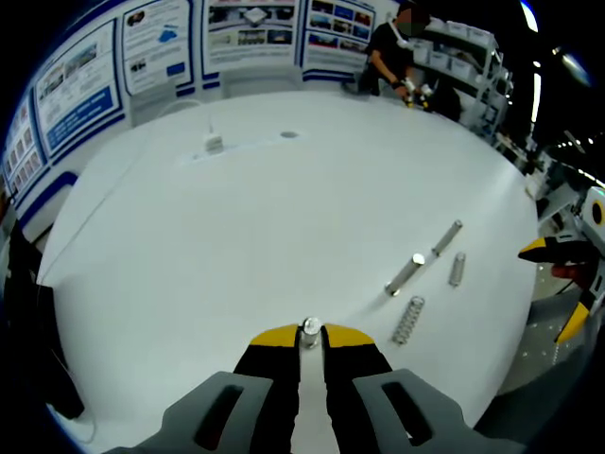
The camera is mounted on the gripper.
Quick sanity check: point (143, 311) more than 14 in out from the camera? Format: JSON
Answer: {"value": false}
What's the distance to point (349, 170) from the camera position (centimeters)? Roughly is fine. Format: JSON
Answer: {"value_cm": 34}
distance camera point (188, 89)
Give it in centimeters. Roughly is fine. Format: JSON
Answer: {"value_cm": 129}
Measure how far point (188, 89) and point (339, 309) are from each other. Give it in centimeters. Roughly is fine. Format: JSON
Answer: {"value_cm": 212}
